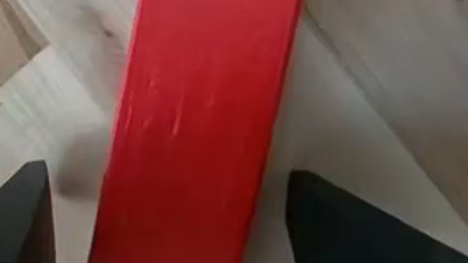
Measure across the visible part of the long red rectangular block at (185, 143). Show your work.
Physical size ≈ 2.6 cm
Edge pixels: (114, 130), (267, 160)
Size in the image = √((267 − 114)² + (160 − 130)²) = 156 px
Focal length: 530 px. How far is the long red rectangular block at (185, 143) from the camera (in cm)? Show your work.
Depth = focal length × physical size ÷ size in the image = 530 × 2.6 ÷ 156 = 8.8 cm
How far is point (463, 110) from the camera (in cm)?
9.2
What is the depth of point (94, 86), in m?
0.10
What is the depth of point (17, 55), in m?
0.10
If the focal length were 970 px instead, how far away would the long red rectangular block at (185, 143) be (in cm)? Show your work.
Depth = focal length × physical size ÷ size in the image = 970 × 2.6 ÷ 156 = 16.2 cm
